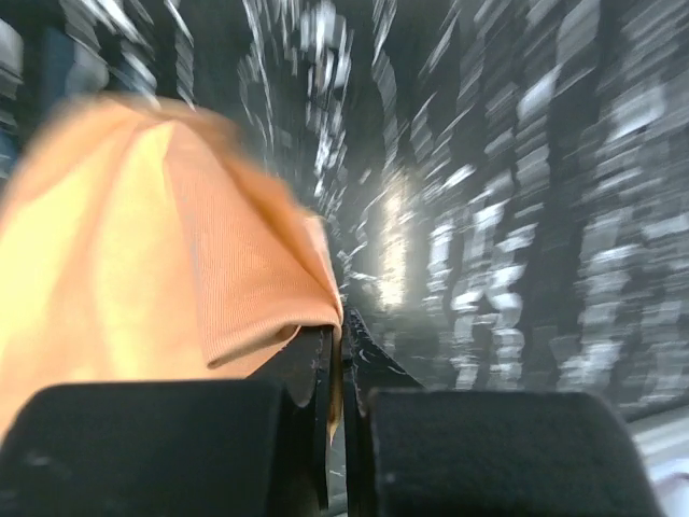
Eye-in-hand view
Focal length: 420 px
Is the spot at (341, 218) less than 71 cm away from where the picture was taken? Write 1 for yes and 0 for no. 1
What is the depth value of the spot at (150, 273)? About 20.8 cm
What's the distance from my viewpoint to the spot at (602, 295)? About 45.2 cm
If you measured straight from the spot at (602, 295) to the spot at (341, 218) with a ruler, what would you get? About 31.9 cm
Given 20 cm, is the spot at (356, 60) nearer the camera than that? Write 1 for yes and 0 for no. 0
